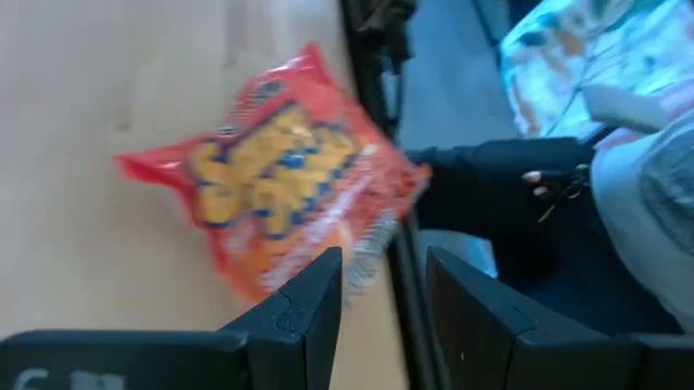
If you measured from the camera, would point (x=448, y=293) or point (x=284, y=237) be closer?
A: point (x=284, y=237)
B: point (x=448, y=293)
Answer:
B
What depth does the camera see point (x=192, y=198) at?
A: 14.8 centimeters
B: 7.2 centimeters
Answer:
A
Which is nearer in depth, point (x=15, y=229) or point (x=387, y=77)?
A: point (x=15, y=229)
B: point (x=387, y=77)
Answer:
A
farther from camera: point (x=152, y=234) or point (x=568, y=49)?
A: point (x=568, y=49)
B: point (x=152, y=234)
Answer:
A
